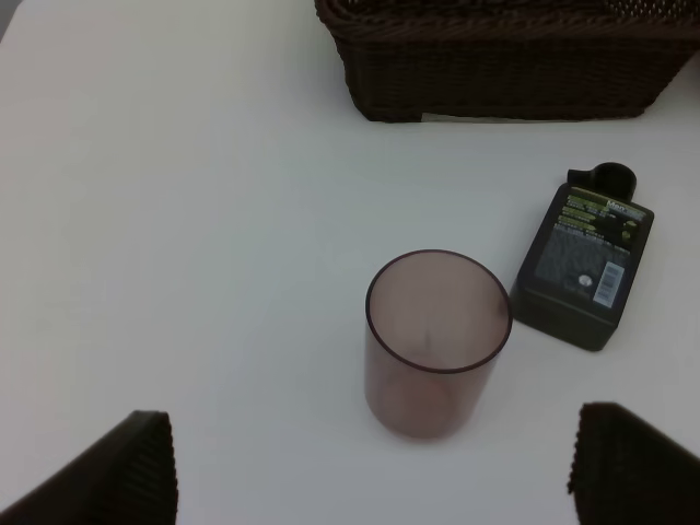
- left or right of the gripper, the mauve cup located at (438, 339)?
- Looks like right.
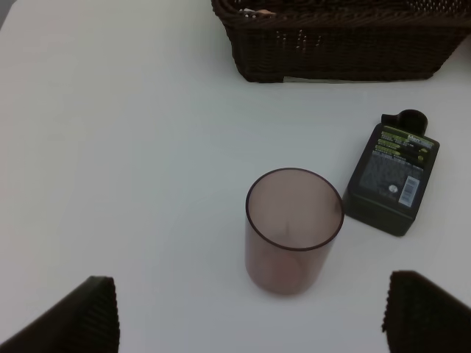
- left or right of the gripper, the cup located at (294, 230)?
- Looks like right.
